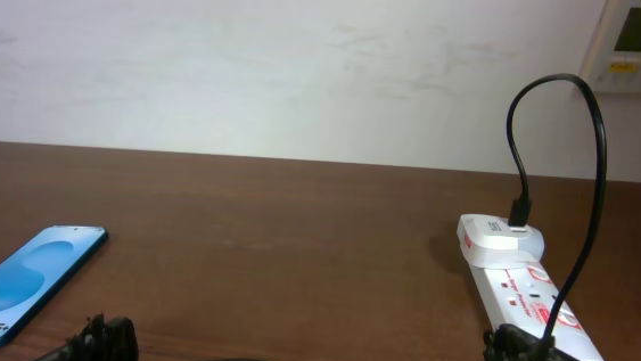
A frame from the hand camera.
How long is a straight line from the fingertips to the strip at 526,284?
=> Approx. 0.304m
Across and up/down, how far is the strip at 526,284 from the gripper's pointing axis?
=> Right by 0.187m / down by 0.131m
